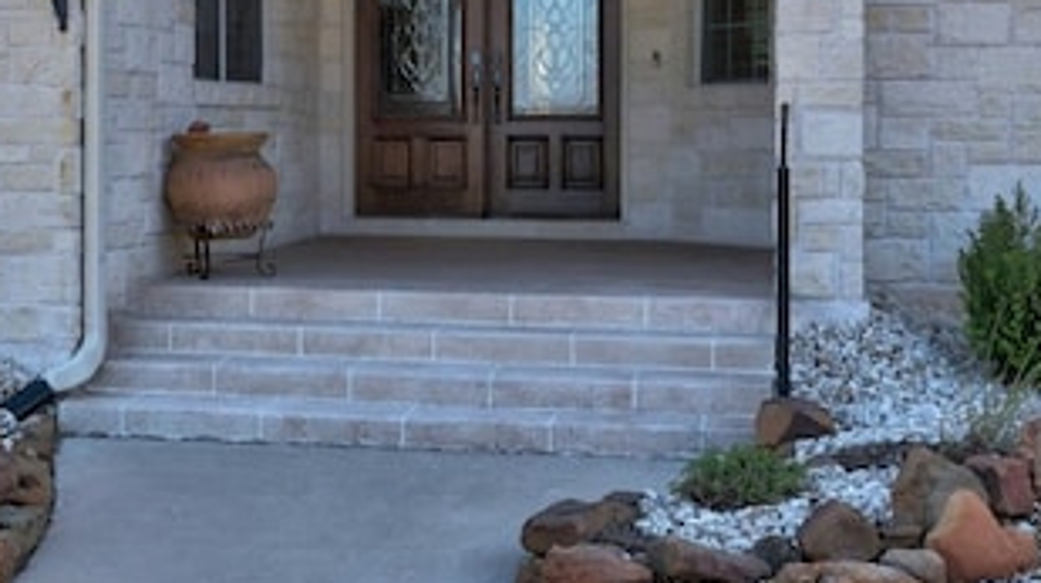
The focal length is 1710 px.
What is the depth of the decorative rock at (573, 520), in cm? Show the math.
Opposite edges: (519, 534), (641, 513)
Physical size: about 41.0 cm
Size in pixels = sqrt((641 - 519)^2 + (534 - 513)^2) = 124 px
Depth = focal length * physical size / size in pixels = 1710 * 41.0 / 124 = 565.4 cm
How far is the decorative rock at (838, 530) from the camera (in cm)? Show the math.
Opposite edges: (795, 537), (881, 537)
Physical size: about 25.8 cm
Size in pixels = 881 - 795 = 86 px
Depth = focal length * physical size / size in pixels = 1710 * 25.8 / 86 = 513.0 cm
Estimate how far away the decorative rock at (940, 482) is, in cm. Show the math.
Opposite edges: (890, 492), (985, 493)
Physical size: about 29.6 cm
Size in pixels = sqrt((985 - 890)^2 + (493 - 492)^2) = 95 px
Depth = focal length * physical size / size in pixels = 1710 * 29.6 / 95 = 532.8 cm
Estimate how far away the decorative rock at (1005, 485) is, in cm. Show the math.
Opposite edges: (964, 465), (1030, 465)
Physical size: about 21.3 cm
Size in pixels = 1030 - 964 = 66 px
Depth = focal length * physical size / size in pixels = 1710 * 21.3 / 66 = 551.9 cm
